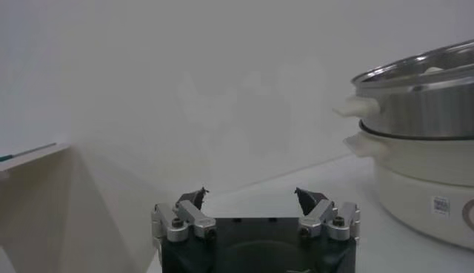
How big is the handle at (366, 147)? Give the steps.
Real size ≈ 6.9 cm
Edges: (346, 138), (385, 157)
Size in pixels = √((385 − 346)² + (157 − 138)²) = 43 px
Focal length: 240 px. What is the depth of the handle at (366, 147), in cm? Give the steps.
Distance from the camera = focal length × real size / size in pixels = 240 × 6.9 / 43 = 38.5 cm
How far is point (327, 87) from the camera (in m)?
0.644
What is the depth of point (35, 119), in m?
0.660
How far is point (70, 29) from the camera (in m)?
0.606
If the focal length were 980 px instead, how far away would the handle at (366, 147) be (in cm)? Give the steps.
Distance from the camera = focal length × real size / size in pixels = 980 × 6.9 / 43 = 157.3 cm
